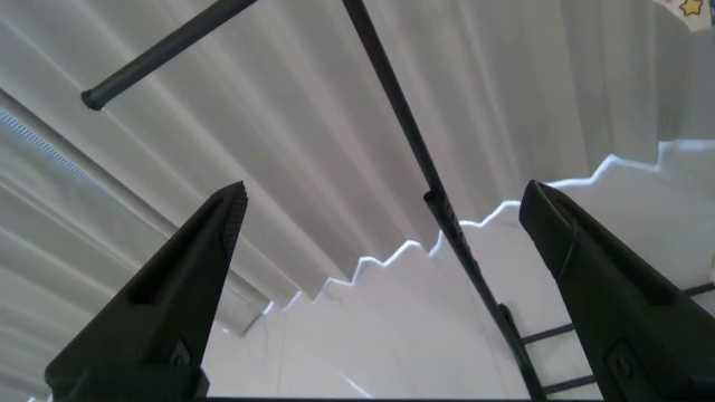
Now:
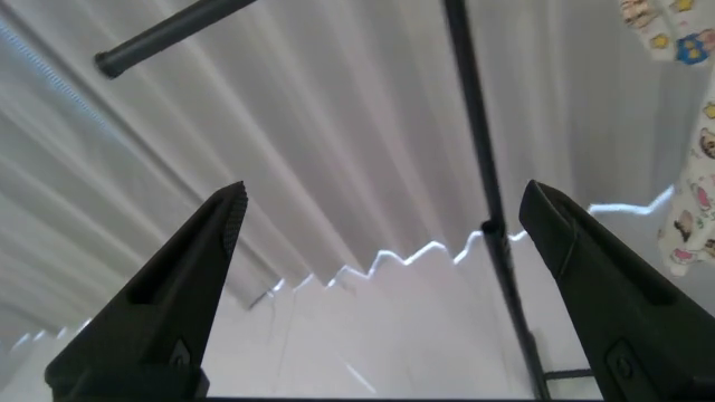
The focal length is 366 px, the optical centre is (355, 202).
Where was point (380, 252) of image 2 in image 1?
[361, 259]
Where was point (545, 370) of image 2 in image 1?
[522, 336]
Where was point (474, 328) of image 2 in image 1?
[455, 313]
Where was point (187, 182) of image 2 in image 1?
[166, 216]
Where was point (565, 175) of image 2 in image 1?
[512, 161]
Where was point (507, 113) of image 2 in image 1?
[450, 111]
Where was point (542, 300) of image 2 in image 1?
[512, 277]
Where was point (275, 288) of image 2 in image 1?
[265, 311]
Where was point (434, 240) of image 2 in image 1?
[408, 239]
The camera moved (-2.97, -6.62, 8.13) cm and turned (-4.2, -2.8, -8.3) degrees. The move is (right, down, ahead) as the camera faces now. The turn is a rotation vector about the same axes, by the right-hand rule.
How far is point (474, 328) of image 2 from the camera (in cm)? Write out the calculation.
In image 1: (455, 313)
Lens distortion: small
Corrected for the turn = (455, 313) rotated by (4.2, 2.8, 8.3) degrees = (457, 300)
Parallax in y = 300 − 328 = -28 px
Pixels from centre = 300 − 202 = 98 px
Depth = (focal length × move down − pixels from centre × move ahead) ÷ parallax = (366 × (-6.62) − 98 × 8.13) ÷ (-28) = (-2422.92 − 796.74) ÷ (-28) = -3219.66 ÷ (-28) = 115.0 cm
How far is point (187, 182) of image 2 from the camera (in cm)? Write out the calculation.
In image 1: (166, 216)
Lens distortion: small
Corrected for the turn = (166, 216) rotated by (4.2, 2.8, 8.3) degrees = (189, 164)
Parallax in y = 164 − 182 = -18 px
Pixels from centre = 164 − 202 = -38 px
Depth = (focal length × move down − pixels from centre × move ahead) ÷ parallax = (366 × (-6.62) − (-38) × 8.13) ÷ (-18) = (-2422.92 − (-308.94)) ÷ (-18) = -2113.98 ÷ (-18) = 117.4 cm
